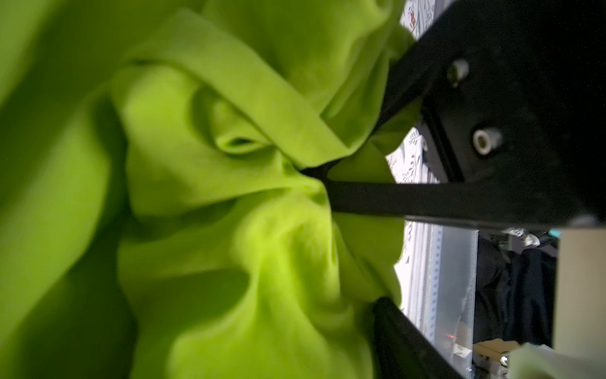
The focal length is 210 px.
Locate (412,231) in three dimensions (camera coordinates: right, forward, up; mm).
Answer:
(133, 259, -50)

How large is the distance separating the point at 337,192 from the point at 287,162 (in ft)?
0.100

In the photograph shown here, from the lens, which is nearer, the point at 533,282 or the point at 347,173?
the point at 347,173

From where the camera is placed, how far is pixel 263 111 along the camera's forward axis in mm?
61

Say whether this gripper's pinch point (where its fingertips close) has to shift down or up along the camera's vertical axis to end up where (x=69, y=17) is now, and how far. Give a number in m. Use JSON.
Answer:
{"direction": "up", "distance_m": 0.093}

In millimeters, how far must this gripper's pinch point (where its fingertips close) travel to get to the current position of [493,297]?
1011

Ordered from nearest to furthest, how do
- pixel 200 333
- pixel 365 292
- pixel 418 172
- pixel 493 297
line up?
1. pixel 200 333
2. pixel 365 292
3. pixel 418 172
4. pixel 493 297

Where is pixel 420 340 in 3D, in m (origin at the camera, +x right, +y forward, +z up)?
(0.038, 0.068, -0.046)

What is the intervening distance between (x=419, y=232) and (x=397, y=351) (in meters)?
0.244

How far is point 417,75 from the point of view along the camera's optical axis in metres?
0.077

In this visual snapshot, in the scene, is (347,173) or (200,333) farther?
(347,173)

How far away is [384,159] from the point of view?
0.305 feet

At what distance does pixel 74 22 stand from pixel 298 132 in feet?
0.219

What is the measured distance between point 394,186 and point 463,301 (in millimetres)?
603

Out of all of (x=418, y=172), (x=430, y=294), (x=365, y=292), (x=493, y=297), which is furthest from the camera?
(x=493, y=297)

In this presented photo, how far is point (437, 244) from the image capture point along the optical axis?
0.331 meters

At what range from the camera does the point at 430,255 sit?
30.7 cm

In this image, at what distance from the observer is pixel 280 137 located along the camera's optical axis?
0.064 metres

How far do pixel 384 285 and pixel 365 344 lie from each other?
0.87 inches

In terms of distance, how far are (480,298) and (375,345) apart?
1.003m

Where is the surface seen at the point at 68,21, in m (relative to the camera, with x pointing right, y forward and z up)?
(-0.063, 0.057, 0.042)

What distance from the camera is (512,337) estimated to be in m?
0.776

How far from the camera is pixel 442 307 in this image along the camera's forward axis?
36.1cm

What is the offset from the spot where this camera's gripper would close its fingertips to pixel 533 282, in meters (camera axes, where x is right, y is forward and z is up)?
(0.850, 0.685, -0.272)

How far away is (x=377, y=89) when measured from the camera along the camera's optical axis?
79mm

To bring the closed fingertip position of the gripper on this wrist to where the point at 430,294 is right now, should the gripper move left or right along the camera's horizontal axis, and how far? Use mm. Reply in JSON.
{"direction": "right", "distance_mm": 184}
